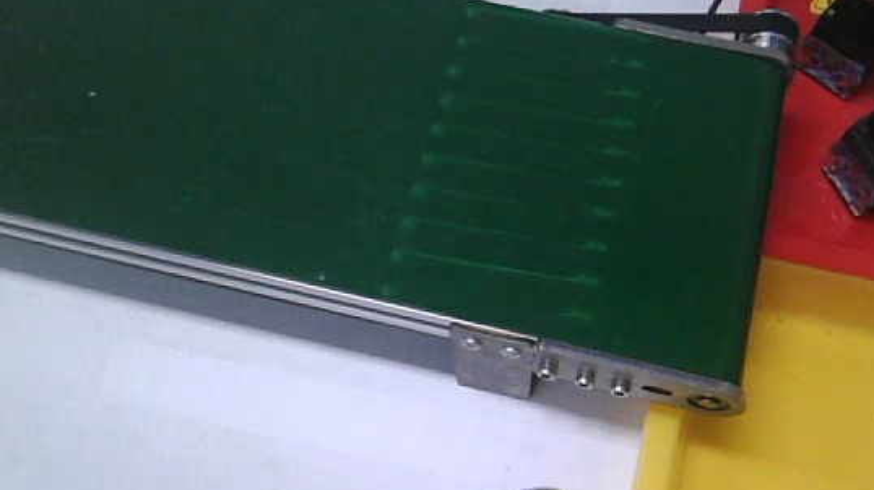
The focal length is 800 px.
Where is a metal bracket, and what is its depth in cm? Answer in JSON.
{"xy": [493, 359], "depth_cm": 31.7}
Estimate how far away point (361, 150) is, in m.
0.33
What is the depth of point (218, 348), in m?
0.37
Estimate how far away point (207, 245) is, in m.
0.31
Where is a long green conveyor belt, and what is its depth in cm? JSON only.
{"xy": [522, 184], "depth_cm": 32.1}
